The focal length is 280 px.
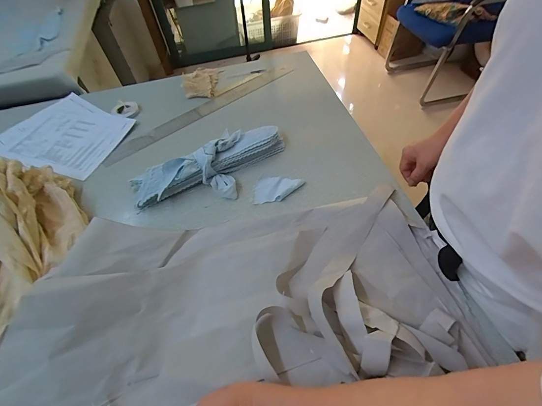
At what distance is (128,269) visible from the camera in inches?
18.70

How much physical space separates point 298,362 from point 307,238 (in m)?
0.193

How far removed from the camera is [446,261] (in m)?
0.401

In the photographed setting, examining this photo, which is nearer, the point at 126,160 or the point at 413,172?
the point at 413,172

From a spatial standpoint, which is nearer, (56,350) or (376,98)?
(56,350)

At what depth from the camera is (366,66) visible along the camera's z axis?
2.558 meters

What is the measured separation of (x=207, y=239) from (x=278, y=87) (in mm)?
555

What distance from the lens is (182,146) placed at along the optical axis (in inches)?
30.09

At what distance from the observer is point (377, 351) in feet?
1.170

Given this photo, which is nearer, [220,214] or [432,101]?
[220,214]

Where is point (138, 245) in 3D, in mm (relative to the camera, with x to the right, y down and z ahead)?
(-237, 75, 497)

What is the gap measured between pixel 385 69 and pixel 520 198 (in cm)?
257.2

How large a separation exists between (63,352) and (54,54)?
3.801 feet

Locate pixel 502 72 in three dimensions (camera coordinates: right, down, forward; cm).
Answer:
(19.7, -11.1, 23.7)

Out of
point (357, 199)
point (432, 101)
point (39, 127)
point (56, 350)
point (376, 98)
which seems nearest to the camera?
point (56, 350)

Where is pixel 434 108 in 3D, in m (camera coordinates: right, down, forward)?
(1.180, -0.680, 2.004)

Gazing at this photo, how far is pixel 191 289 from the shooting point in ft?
1.520

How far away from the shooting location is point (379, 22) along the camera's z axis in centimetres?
235.2

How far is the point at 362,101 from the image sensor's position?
2.551 m

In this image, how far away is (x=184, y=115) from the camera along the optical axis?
76.4cm

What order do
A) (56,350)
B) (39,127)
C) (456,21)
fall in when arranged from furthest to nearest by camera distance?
1. (456,21)
2. (39,127)
3. (56,350)

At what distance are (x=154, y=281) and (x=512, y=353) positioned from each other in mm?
545
